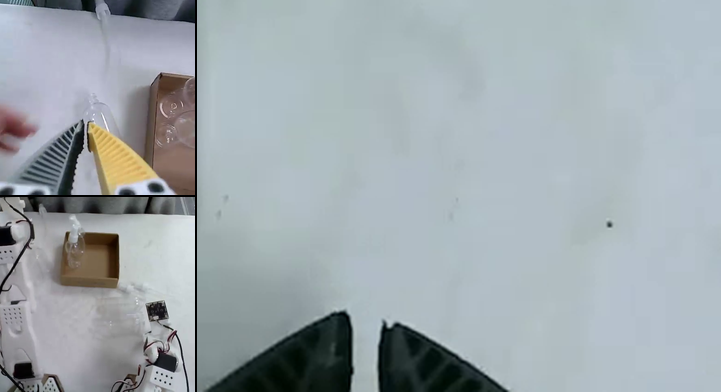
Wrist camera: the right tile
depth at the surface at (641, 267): 18.5 cm
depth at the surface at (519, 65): 18.0 cm
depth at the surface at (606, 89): 18.7 cm
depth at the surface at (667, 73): 19.2 cm
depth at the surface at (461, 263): 17.2 cm
